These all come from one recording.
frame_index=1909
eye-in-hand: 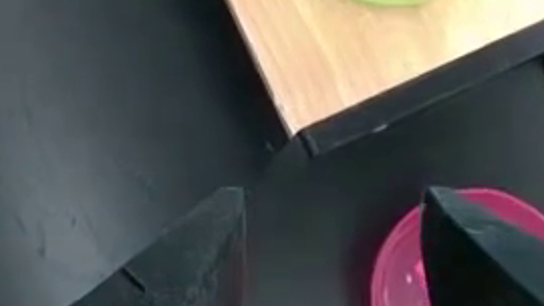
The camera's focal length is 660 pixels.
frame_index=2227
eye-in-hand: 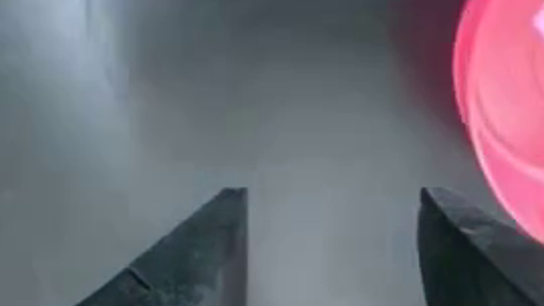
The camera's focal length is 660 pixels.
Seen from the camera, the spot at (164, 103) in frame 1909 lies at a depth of 405mm.
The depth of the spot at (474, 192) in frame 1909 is 389mm.
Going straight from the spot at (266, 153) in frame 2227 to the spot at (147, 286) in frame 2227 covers 163mm.
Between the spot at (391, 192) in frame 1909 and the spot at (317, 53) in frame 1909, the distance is 171mm.
